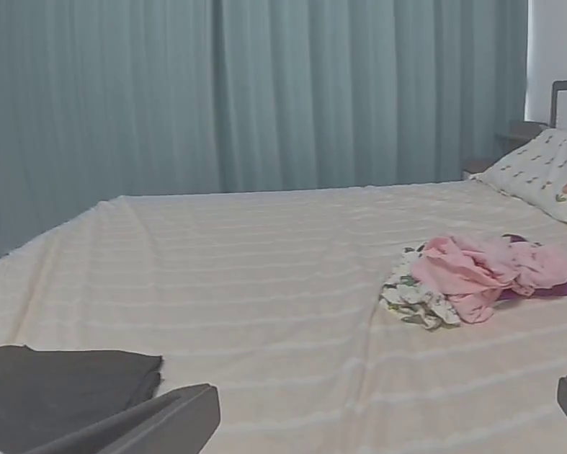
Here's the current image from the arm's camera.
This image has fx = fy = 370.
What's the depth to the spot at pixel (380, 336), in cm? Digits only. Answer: 54.6
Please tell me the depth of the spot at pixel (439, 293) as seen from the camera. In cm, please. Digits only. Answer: 57.5
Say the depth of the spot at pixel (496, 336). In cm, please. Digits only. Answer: 49.8
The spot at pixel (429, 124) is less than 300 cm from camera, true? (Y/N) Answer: Y.
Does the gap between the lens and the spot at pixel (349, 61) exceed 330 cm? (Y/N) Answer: N.
